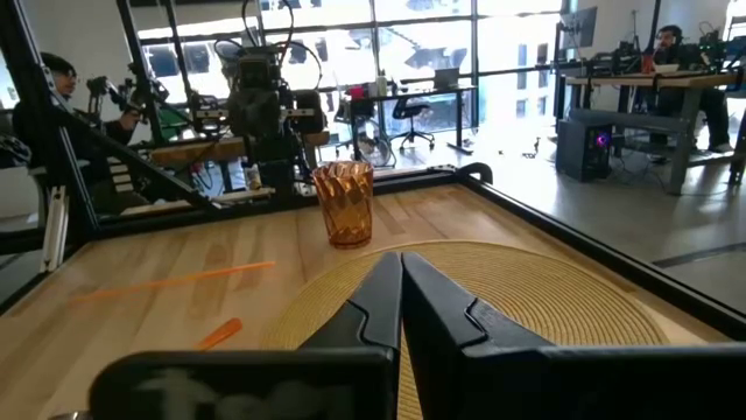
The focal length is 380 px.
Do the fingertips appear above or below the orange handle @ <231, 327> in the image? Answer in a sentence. In the image, the fingertips are above the orange handle @ <231, 327>.
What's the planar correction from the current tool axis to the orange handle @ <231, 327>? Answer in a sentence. The horizontal and vertical correction to target the orange handle @ <231, 327> is 16.2 centimeters left and 20.5 centimeters down.
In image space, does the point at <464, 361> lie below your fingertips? Yes.
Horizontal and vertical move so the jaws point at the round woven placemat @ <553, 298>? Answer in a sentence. Relative to where the gripper currently aims, the round woven placemat lies 18.1 centimeters right and 17.4 centimeters down.
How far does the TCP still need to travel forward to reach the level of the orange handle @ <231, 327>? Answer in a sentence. Along the tool axis, the orange handle @ <231, 327> sits beyond the tool tip by 23.7 centimeters.
